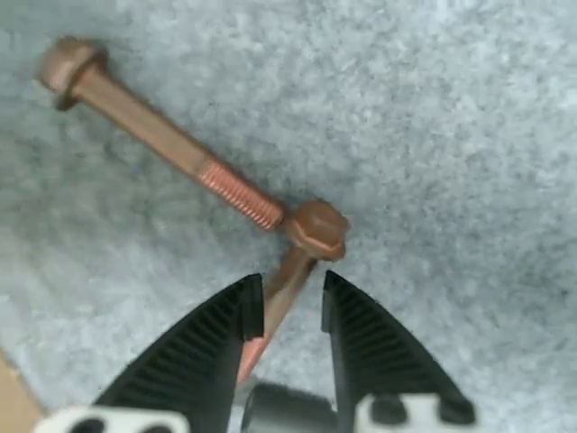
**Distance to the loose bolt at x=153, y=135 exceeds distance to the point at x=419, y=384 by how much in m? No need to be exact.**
0.03 metres

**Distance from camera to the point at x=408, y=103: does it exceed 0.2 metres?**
no

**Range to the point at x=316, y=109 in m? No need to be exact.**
0.12 metres

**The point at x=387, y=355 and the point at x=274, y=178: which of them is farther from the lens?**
the point at x=274, y=178

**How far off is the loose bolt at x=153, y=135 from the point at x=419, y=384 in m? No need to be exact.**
0.09 metres

